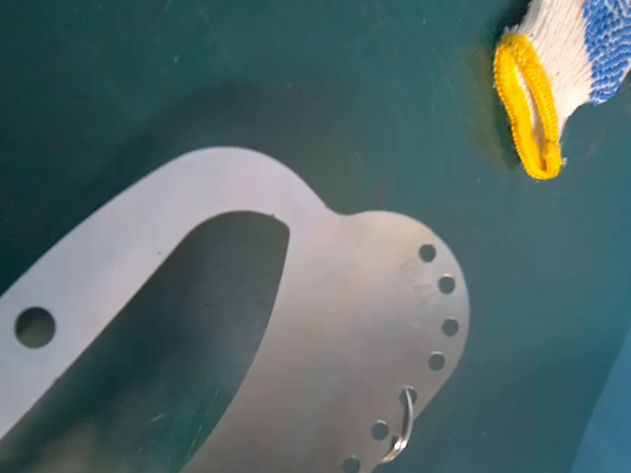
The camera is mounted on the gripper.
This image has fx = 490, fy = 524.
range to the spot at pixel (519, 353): 32 cm
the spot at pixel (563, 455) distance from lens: 52 cm
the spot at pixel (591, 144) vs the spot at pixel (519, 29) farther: the spot at pixel (591, 144)
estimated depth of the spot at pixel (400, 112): 17 cm
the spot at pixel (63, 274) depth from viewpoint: 11 cm
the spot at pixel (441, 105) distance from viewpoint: 19 cm
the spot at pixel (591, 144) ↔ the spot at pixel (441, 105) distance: 15 cm
